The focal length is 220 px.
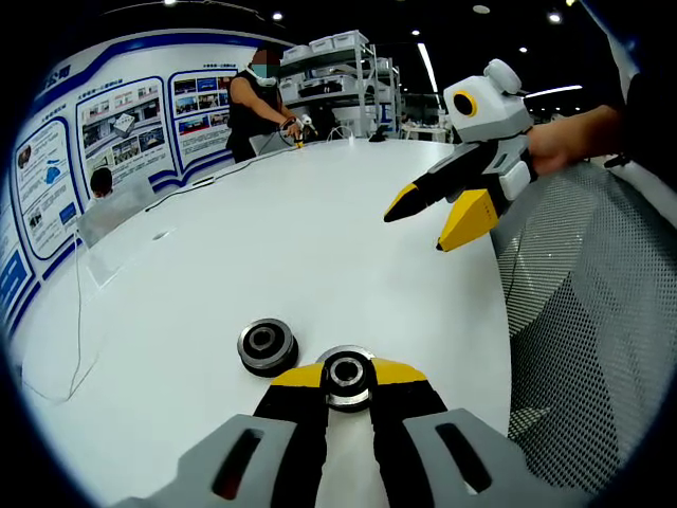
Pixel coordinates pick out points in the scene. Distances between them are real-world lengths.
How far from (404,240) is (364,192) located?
0.650 feet

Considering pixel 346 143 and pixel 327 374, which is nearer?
pixel 327 374

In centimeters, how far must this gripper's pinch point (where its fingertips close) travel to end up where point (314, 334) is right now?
5.9

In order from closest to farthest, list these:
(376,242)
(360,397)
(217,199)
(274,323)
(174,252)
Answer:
(360,397) < (274,323) < (376,242) < (174,252) < (217,199)

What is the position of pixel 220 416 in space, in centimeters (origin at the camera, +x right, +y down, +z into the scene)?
(-8.6, 10.7, 10.8)

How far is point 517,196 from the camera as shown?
12.7 centimetres

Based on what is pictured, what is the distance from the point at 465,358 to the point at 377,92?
10.500 feet

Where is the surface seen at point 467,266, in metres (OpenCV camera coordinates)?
(0.133, 0.007, 0.220)

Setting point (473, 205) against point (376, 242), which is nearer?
point (473, 205)

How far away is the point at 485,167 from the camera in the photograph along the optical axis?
0.590 feet

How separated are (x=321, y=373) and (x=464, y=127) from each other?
23.8cm

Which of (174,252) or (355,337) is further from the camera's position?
(174,252)

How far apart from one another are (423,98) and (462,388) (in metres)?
6.60

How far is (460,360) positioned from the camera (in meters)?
0.14

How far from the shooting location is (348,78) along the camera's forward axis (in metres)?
1.90

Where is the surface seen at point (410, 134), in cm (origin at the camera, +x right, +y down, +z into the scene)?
(158.0, -301.6, 465.5)

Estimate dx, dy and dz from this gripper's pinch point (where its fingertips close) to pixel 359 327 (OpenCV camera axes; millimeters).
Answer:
(7, -5, 55)

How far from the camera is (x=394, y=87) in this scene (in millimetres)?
2648

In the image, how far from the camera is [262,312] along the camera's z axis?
0.19 meters

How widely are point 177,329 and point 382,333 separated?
7.80 inches

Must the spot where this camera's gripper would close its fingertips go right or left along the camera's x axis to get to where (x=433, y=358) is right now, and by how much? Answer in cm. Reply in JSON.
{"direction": "right", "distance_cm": 5.9}

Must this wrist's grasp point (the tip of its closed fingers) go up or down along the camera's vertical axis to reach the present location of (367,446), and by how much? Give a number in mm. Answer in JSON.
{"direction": "down", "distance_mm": 48}

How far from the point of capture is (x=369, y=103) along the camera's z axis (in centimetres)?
261.1

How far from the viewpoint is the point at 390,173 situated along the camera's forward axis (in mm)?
553

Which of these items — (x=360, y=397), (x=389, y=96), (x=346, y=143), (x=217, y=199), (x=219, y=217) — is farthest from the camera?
(x=389, y=96)

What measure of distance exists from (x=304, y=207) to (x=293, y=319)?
0.25 meters

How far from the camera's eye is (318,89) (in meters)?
1.93
